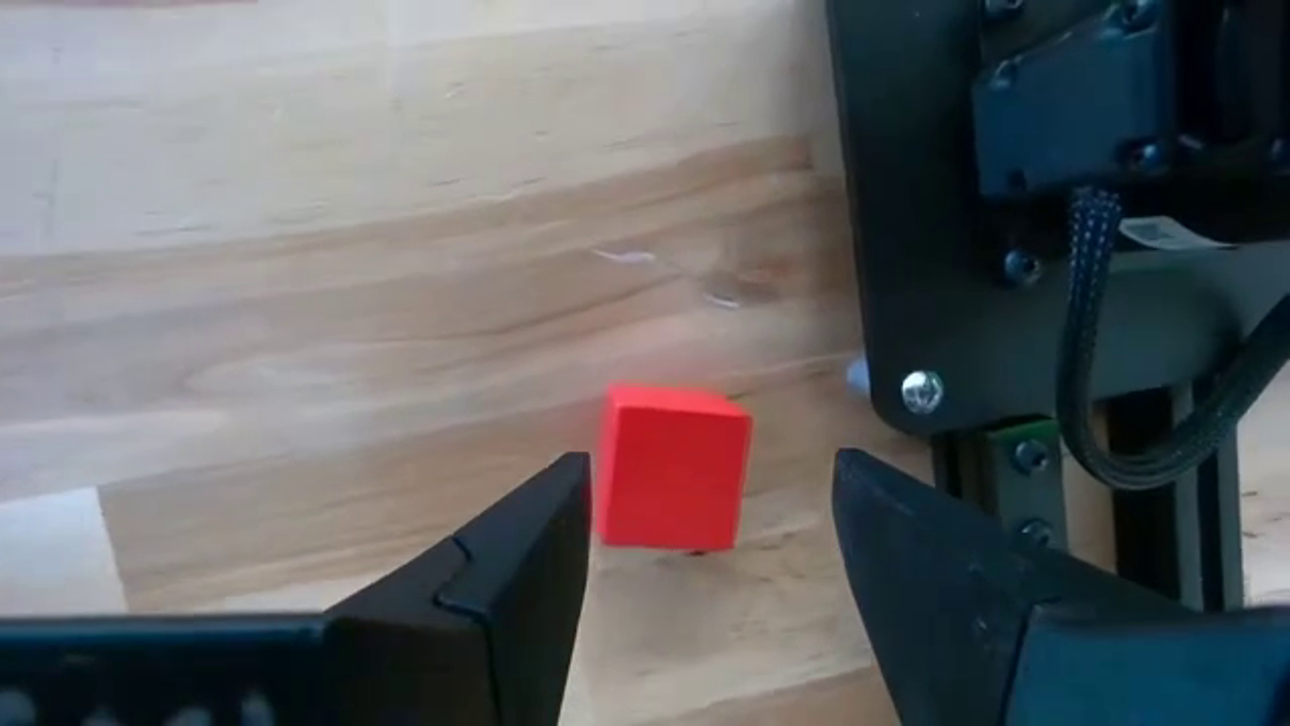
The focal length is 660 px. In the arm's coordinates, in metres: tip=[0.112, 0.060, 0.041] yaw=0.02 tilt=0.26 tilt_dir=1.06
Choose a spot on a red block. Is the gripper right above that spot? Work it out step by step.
Red block: at (678, 432)
Going straight down, the gripper lands at: (681, 428)
Offset right in the picture ~ -0.001 m
Offset up in the picture ~ -0.001 m
Picture right, in the arm's axes = (cos(yaw), sin(yaw)) = (cos(0.02), sin(0.02)) = (1.000, 0.020)
Picture up, in the arm's axes = (-sin(yaw), cos(yaw)) = (-0.020, 1.000)
Move = offset right * picture right + offset up * picture up = -0.001 * (1.000, 0.020) + (-0.001) * (-0.020, 1.000) = (-0.001, -0.001) m
Target = tip + move = (0.112, 0.060) + (-0.001, -0.001) = (0.111, 0.059) m
Distance to move = sqrt((-0.001)**2 + (-0.001)**2) = 0.001 m
Lined up (within 0.02 m)? 0.001 < 0.02, so yes
